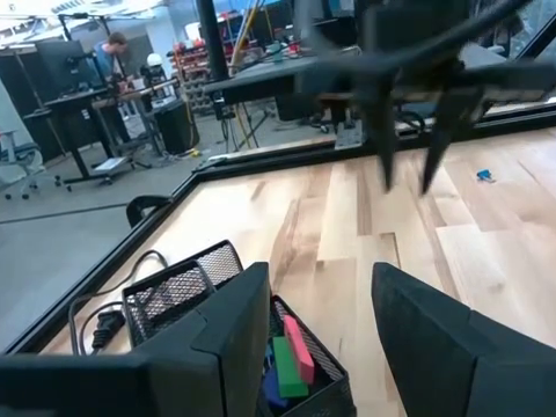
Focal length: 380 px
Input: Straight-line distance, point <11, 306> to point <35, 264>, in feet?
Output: Somewhere around 1.6 ft.
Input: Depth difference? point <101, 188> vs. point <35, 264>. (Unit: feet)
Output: That's about 4.3 ft.
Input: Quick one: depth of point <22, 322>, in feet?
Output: 6.6 ft, roughly.
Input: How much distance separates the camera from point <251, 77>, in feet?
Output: It's 3.7 ft away.
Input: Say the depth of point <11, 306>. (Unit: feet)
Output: About 7.1 ft.
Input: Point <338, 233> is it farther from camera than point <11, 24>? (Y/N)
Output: N.
